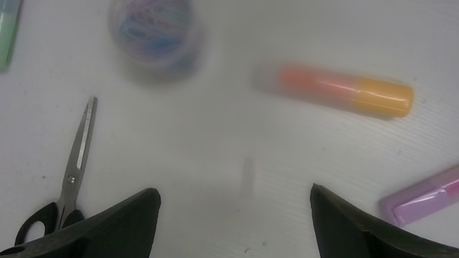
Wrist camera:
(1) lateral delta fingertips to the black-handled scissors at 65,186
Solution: 5.8 inches left.
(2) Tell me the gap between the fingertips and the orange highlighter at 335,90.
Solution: About 4.8 inches.
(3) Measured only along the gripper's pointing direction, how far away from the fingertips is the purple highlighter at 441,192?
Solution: About 1.5 inches.
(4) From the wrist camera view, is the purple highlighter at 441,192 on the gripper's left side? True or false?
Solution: False.
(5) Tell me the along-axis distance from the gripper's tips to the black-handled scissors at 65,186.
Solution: About 2.4 inches.
